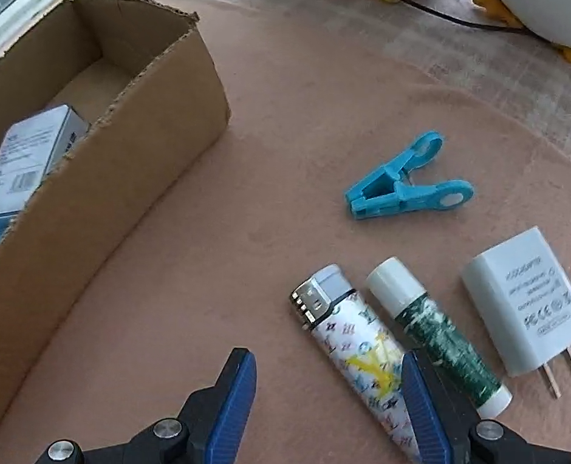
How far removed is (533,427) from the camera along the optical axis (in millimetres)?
107

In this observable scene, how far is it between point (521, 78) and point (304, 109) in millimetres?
136

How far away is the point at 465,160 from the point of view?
0.529 feet

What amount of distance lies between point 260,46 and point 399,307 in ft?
0.598

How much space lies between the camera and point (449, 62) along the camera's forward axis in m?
0.194

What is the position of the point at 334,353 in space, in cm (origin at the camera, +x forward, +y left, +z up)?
(12.7, -1.7, -4.3)

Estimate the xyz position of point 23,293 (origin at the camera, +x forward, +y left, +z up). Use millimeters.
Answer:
(125, 108, -22)

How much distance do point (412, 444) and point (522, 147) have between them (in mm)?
149

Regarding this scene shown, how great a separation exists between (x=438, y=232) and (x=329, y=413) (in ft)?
0.281

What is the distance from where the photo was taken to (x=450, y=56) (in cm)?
19.6

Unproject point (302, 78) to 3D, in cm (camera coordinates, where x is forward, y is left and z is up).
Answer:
(20.0, -0.8, 8.7)

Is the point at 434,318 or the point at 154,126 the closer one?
the point at 434,318

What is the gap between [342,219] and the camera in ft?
0.520

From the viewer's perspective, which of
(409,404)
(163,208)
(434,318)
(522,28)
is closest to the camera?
(409,404)

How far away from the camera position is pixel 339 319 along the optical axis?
13.1 cm

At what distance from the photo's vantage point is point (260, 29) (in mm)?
230

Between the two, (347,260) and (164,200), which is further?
(164,200)

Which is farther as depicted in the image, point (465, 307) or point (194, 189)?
point (194, 189)

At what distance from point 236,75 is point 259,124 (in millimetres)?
46

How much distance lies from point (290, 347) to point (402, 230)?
0.067 m

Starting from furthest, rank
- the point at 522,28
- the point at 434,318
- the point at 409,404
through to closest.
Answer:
the point at 522,28, the point at 434,318, the point at 409,404

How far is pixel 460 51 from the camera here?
0.198 meters

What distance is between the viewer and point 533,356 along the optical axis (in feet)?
0.331
